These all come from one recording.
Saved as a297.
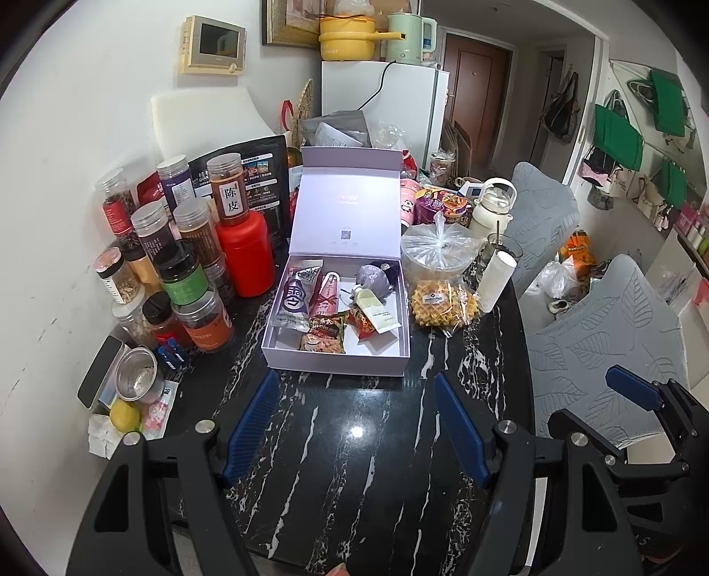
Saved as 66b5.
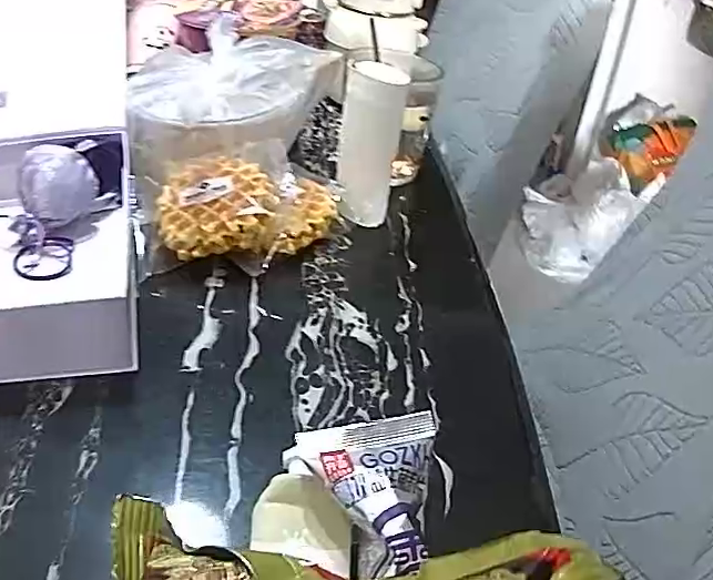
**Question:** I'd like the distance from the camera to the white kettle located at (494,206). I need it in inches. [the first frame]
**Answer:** Around 22.2 inches.

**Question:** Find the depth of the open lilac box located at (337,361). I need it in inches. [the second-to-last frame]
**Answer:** Around 15.5 inches.

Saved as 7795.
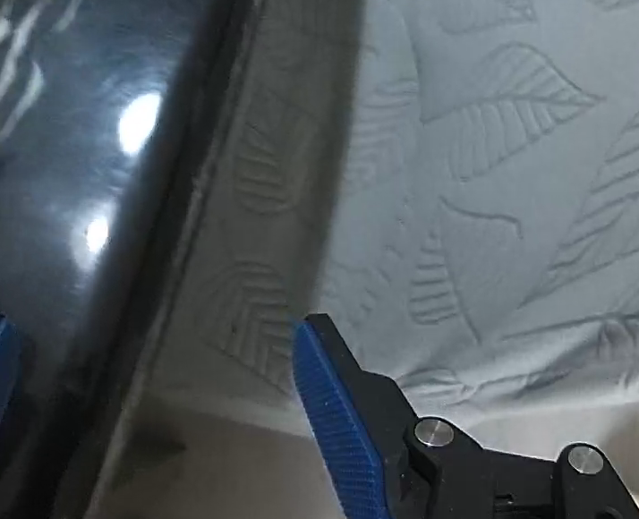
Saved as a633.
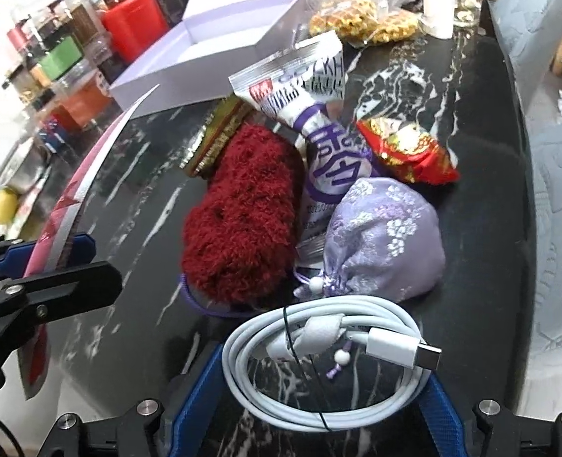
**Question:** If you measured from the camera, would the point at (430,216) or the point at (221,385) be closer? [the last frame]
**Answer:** The point at (221,385).

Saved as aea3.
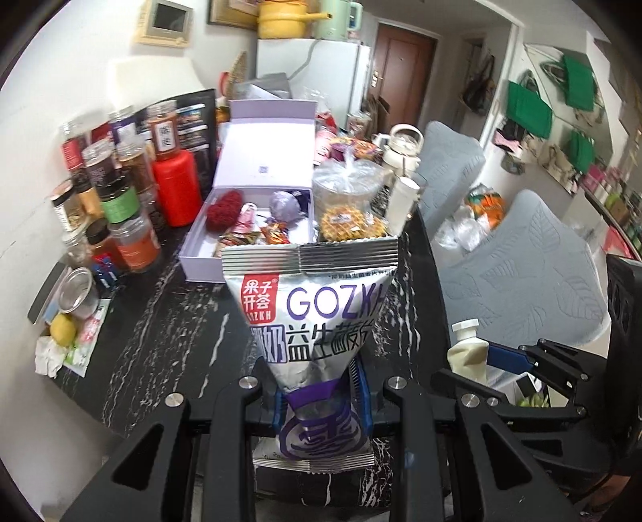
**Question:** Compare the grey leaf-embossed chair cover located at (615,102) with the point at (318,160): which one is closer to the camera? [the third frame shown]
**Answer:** The grey leaf-embossed chair cover located at (615,102).

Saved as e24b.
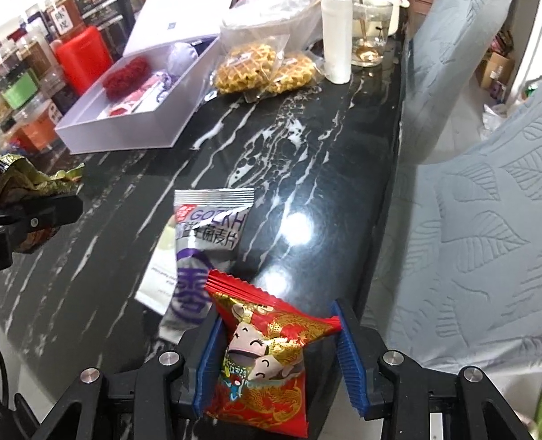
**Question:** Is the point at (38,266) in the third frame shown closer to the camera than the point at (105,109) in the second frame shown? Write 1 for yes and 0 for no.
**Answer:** 1

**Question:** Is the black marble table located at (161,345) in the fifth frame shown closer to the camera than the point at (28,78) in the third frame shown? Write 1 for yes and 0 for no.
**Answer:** 0

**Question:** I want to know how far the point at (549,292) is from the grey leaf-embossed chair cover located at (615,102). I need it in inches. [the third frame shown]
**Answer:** Around 4.1 inches.

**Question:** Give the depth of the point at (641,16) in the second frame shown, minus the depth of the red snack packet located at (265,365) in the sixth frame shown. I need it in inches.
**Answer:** 68.6 inches.

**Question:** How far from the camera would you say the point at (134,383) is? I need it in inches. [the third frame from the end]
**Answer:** Around 6.6 inches.

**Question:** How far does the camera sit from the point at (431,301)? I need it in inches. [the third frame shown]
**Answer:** Around 13.7 inches.

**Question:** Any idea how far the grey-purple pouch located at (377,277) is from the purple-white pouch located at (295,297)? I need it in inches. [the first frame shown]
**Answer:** Around 6.1 inches.

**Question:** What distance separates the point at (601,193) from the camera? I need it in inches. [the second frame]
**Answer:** Around 72.6 inches.

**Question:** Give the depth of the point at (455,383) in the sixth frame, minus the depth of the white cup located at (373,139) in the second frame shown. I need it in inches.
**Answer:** -18.0 inches.

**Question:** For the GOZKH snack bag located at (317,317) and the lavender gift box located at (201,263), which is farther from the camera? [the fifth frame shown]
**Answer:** The lavender gift box.

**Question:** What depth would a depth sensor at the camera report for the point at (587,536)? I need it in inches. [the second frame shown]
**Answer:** Around 22.3 inches.

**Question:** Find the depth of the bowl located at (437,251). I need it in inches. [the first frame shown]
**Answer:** Around 19.1 inches.

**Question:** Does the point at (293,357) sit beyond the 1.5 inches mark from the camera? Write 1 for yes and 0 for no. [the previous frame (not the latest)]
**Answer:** 1

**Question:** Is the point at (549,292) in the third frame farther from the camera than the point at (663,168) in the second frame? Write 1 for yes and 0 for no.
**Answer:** 0

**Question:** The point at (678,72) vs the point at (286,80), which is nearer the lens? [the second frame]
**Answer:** The point at (286,80).

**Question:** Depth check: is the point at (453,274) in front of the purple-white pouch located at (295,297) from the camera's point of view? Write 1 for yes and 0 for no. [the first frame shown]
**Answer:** 0

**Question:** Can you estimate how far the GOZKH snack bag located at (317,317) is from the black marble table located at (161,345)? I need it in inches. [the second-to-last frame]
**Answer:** Around 13.5 inches.

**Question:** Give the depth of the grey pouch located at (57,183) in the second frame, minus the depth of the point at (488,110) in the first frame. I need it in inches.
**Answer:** -89.3 inches.

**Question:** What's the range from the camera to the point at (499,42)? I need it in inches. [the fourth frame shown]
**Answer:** Around 11.1 inches.

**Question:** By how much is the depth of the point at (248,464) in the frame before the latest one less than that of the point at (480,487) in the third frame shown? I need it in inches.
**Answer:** 1.1 inches.

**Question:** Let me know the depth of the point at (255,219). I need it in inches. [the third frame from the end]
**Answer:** Around 5.6 inches.

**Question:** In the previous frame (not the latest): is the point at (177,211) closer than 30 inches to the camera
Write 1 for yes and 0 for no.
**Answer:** 1

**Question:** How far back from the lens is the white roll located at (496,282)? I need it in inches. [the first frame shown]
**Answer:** Around 18.2 inches.

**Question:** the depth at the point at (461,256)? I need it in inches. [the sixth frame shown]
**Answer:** Around 13.3 inches.

